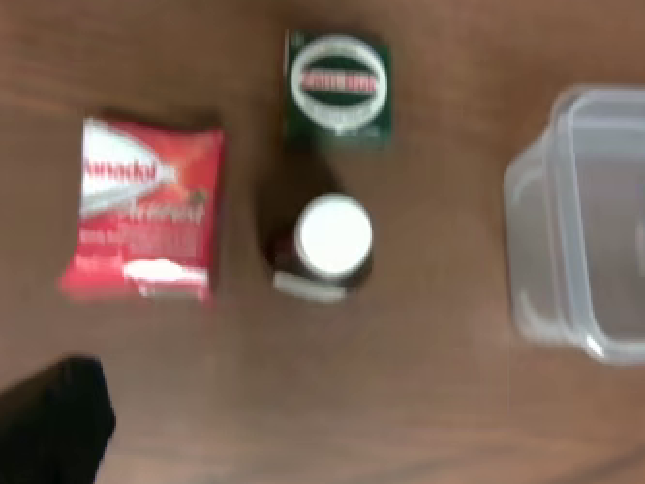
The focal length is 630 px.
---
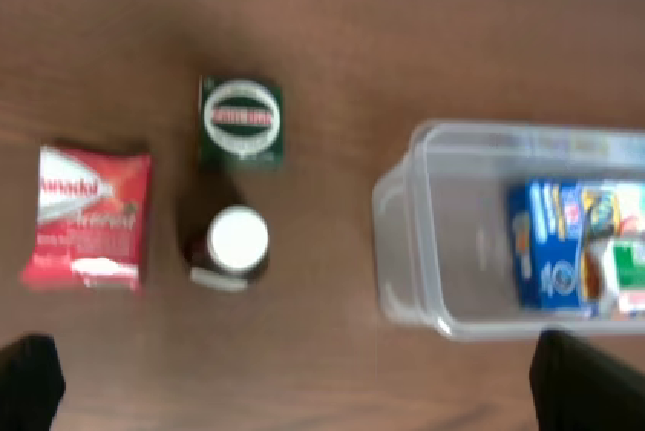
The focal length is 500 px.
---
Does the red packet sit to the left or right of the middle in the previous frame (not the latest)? Left.
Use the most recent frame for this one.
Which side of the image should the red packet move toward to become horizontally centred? Right.
